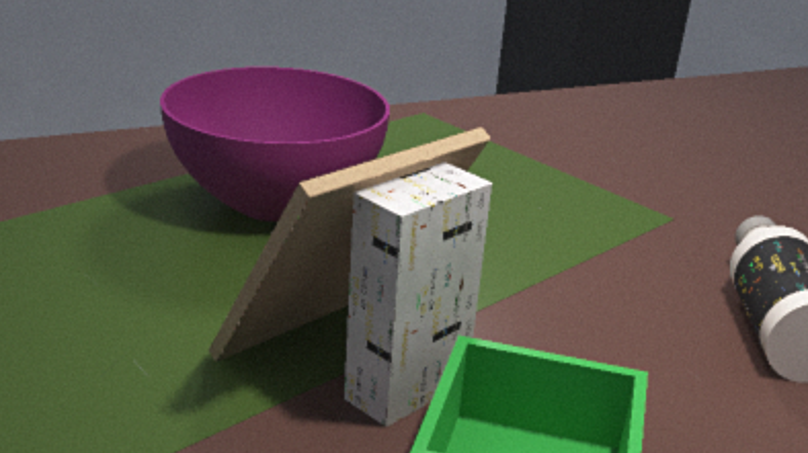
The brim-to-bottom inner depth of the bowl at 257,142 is 76 mm.
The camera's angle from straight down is 64°.
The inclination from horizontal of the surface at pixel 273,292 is 60°.
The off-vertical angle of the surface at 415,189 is 90°.
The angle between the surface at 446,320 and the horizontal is 90°.
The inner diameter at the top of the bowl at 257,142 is 154 mm.
